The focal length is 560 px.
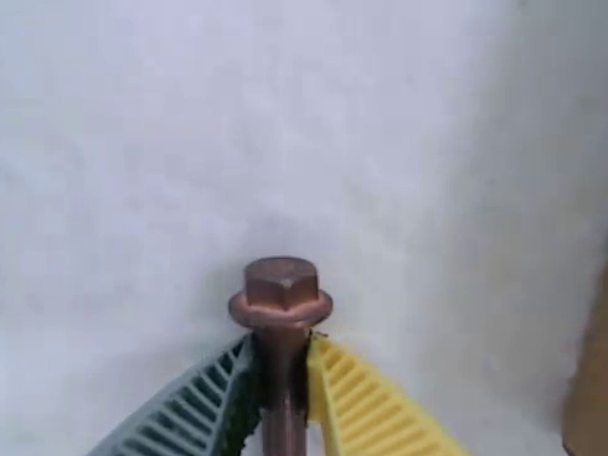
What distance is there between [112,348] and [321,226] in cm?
5.7

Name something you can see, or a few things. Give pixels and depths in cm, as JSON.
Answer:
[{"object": "copper bolt", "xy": [281, 294], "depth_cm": 11.5}]

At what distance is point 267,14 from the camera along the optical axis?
0.394 feet

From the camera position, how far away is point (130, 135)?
12.4cm

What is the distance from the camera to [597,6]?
12.1 centimetres

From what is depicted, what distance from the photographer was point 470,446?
139mm

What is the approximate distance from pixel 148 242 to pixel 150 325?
20 mm

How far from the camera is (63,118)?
12.3 centimetres

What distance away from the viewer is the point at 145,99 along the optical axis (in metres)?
0.122

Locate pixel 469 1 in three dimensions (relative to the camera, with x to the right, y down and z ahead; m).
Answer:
(0.035, -0.047, 0.121)

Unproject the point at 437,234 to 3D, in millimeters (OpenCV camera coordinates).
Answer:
(31, 2, 129)

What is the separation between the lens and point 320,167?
0.126m

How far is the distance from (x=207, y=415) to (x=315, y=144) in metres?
0.062

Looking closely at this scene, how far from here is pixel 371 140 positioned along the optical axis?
125 millimetres

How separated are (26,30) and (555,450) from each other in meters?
0.156
